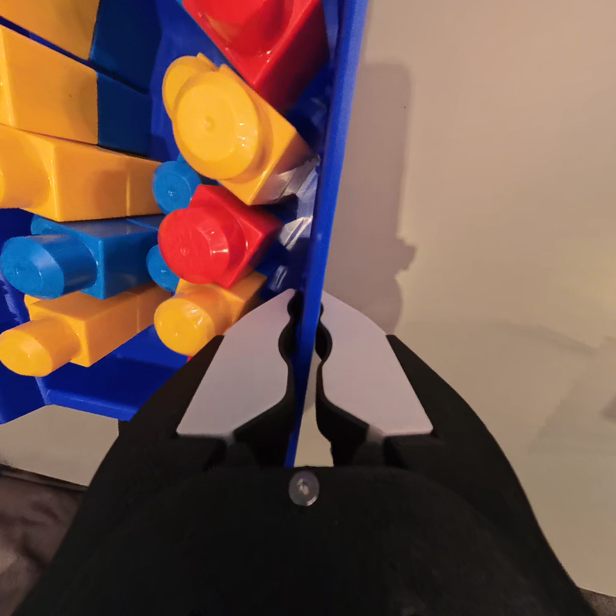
Query: How far away from the viewer does point [186, 222] sit, in centimeters? Tell me briefly.
Result: Its depth is about 8.8 cm.
Query: which of the full bin at [335, 186] and point [615, 612] does the camera see from farther away
Tell me briefly.
Result: Point [615, 612] lies farther out.
Query: Determine whether point [488, 143] is positioned at a distance of less than 8 cm from the camera.
Result: No.
Query: Quick one: point [423, 434] nearer the lens than point [434, 71]?
Result: Yes.
